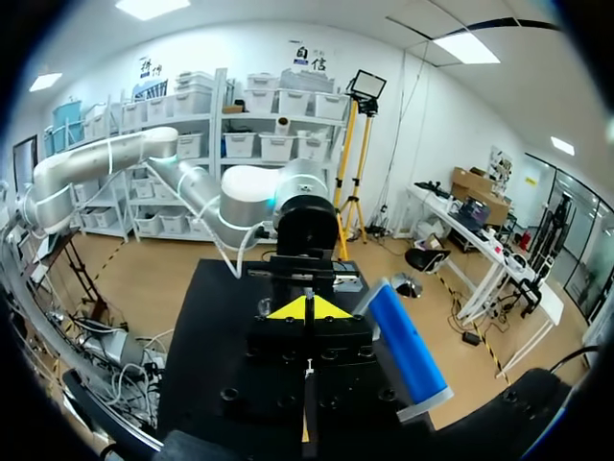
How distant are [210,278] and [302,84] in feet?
6.842

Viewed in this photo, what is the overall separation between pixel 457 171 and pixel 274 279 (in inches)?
130.61

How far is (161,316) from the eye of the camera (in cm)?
114.8

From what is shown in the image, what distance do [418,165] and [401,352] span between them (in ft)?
9.213

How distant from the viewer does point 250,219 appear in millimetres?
362

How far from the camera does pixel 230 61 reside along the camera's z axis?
1.561 m

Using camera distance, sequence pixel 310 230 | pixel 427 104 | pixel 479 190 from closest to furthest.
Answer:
pixel 310 230, pixel 427 104, pixel 479 190

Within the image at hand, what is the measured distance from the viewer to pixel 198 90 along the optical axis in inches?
51.51

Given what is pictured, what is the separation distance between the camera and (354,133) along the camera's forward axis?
84.32 inches

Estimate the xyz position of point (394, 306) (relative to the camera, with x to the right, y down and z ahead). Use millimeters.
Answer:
(165, 163, 352)

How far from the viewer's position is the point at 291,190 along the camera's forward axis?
0.311 metres

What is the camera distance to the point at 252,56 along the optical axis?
5.178 feet

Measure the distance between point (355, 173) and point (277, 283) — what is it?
2336 millimetres

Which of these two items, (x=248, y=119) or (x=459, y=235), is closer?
(x=248, y=119)

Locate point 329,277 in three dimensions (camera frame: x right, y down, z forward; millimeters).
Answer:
(21, 59, 220)

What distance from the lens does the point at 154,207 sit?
6.280 ft

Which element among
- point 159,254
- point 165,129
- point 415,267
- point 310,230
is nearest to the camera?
point 310,230

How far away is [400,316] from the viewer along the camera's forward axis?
0.328 meters

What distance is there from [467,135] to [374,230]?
7.584ft

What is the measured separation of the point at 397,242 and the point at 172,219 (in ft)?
9.326

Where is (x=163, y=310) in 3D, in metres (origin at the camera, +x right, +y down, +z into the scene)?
(-1.187, 0.696, 1.198)

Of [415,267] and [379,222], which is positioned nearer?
[415,267]

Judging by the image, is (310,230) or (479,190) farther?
(479,190)
